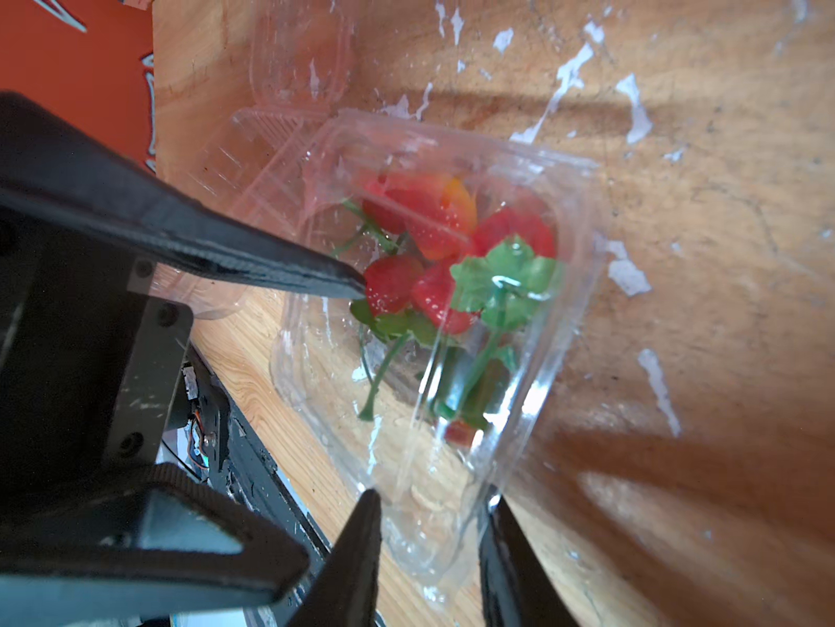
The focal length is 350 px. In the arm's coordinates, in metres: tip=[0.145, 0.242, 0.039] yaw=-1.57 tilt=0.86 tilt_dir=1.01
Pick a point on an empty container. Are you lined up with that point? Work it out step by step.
Empty container: pixel (300, 55)
Spot straight below the gripper: (494, 472)
Error right in the image ≈ -0.128 m
Error up in the image ≈ 0.174 m
Image right, in the arm's axes = (cos(yaw), sin(yaw)) = (cos(-1.57), sin(-1.57)) = (0.001, -1.000)
Image up, in the arm's axes = (-sin(yaw), cos(yaw)) = (1.000, 0.001)
Move = error right · image right + error up · image up = -0.128 · (0.001, -1.000) + 0.174 · (1.000, 0.001) = (0.174, 0.128) m
Target = tip + move = (0.145, 0.242) + (0.174, 0.128) = (0.319, 0.370) m
Distance to move = √(0.174² + 0.128²) = 0.216 m
Lined up (within 0.02 m)? 0.216 ≥ 0.02, so no
